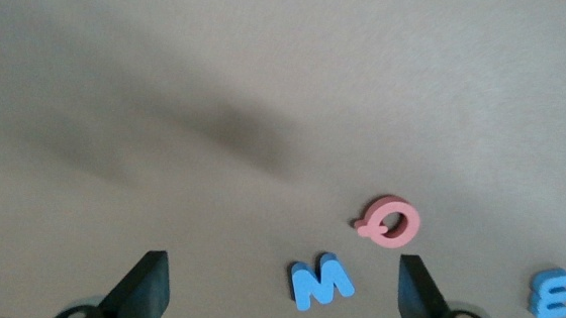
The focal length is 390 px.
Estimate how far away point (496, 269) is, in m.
0.267
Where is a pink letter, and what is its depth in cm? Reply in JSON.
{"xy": [370, 227], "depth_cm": 23.8}
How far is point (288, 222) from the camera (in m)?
0.239
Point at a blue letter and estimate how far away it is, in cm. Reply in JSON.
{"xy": [307, 285], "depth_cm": 24.6}
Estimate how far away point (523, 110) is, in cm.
23.2
